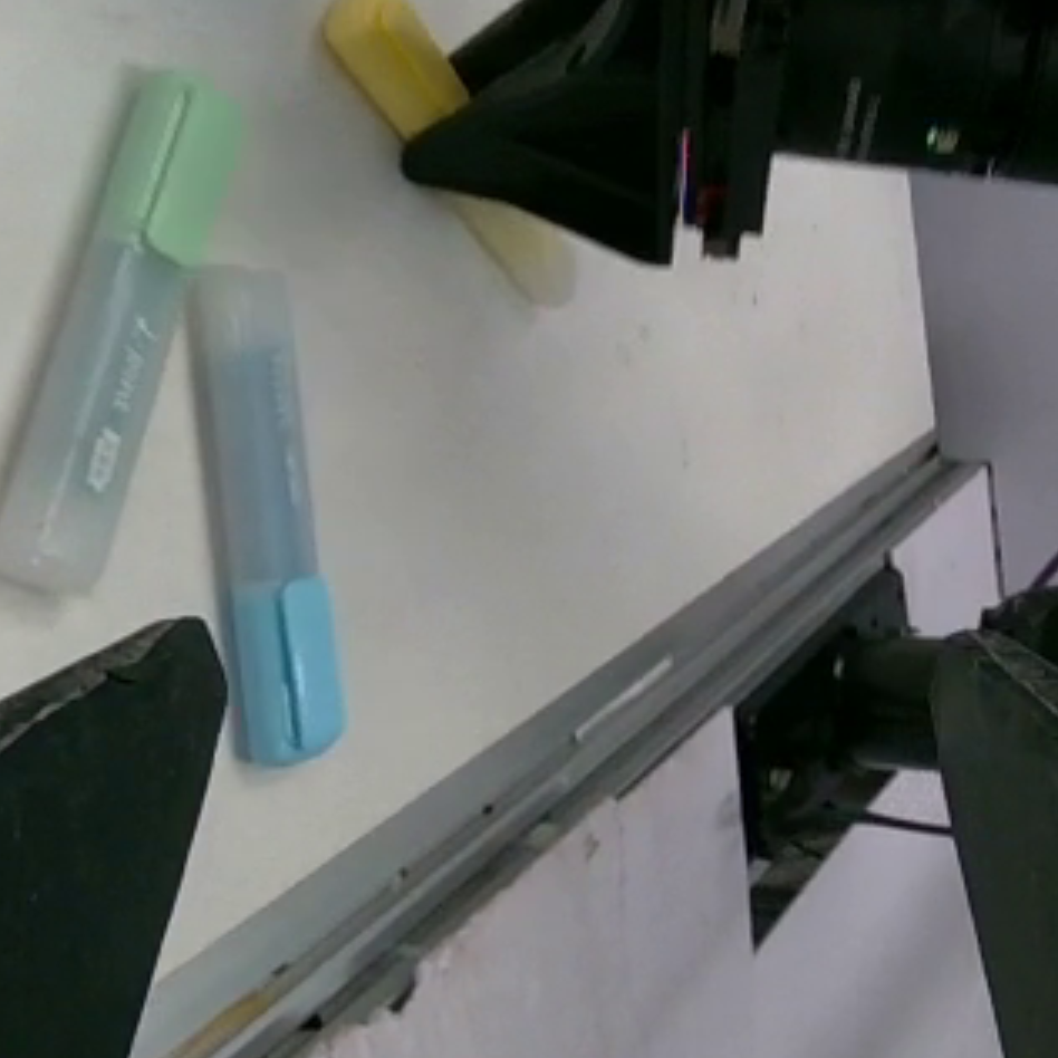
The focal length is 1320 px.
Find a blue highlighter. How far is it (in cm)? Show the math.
Pixel: (289, 684)
Edge pixels: (241, 269), (295, 762)
Apparent size = √((295 - 241)² + (762 - 269)²) = 496 px
Actual size ≈ 11.8 cm
Depth = focal length × actual size / apparent size = 1320 × 11.8 / 496 = 31.4 cm
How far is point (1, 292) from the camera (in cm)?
26.1
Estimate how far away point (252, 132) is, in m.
0.319
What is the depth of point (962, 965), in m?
0.827
